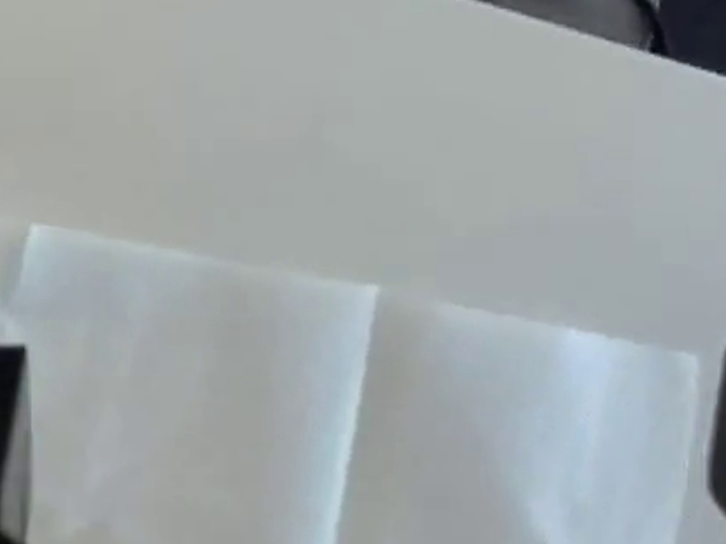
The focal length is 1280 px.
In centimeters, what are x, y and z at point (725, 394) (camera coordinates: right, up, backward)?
(4.3, -1.5, -16.9)

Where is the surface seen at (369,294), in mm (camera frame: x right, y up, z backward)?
(1, -5, -302)

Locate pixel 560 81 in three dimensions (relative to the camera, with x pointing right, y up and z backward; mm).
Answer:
(46, 46, -320)

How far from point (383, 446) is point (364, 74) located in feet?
0.284

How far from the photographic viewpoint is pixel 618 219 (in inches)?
12.62

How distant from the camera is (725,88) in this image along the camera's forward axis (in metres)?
0.335

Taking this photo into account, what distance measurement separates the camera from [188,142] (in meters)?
0.290

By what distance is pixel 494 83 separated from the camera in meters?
0.314

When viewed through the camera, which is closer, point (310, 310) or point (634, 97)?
point (310, 310)

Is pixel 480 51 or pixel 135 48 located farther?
pixel 480 51

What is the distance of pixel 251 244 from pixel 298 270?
0.013 meters

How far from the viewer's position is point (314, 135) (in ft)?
0.981

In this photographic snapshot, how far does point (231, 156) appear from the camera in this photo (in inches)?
11.53

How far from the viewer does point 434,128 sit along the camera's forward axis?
30.8cm

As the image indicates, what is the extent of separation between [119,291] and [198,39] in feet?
0.200

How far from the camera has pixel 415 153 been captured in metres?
0.307

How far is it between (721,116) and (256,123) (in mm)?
117

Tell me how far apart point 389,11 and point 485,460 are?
0.107m

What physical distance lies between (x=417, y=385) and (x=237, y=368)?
0.042 m

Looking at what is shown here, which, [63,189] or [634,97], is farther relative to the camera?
[634,97]

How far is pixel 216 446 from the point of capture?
28.8 centimetres
